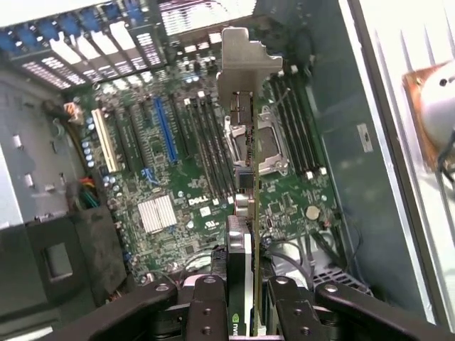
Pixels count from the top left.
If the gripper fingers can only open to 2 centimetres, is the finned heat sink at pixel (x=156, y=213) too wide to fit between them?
Yep.
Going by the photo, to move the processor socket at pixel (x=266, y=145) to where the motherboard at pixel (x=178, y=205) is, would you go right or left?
Left.
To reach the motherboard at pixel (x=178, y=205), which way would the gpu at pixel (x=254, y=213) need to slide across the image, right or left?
Left.
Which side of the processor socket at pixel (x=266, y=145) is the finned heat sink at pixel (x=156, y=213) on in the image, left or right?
Left.
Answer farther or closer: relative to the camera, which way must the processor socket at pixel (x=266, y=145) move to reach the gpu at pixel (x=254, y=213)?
Closer.
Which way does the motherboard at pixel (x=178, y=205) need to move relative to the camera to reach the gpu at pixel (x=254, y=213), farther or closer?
Closer.
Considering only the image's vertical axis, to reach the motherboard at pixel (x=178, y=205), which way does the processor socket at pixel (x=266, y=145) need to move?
Down.
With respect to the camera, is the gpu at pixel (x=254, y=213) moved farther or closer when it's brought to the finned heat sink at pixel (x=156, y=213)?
Farther.
